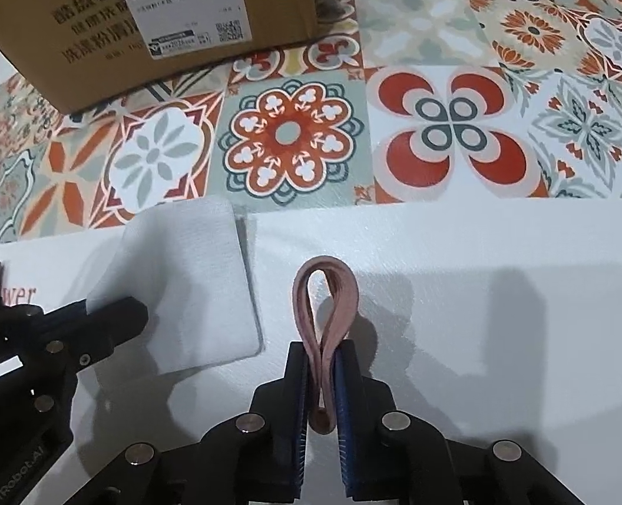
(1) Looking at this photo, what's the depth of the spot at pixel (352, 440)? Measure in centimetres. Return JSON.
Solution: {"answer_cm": 7.4}
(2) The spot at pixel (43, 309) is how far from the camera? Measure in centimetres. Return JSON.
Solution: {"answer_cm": 18.8}
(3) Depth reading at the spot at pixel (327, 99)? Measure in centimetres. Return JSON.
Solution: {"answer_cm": 19.7}
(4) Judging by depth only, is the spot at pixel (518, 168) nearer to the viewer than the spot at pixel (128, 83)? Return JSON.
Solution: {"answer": true}
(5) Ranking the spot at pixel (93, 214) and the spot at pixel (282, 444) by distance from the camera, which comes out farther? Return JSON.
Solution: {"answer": "spot at pixel (93, 214)"}
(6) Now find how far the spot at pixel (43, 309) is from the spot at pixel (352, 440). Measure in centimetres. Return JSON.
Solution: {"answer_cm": 21.6}
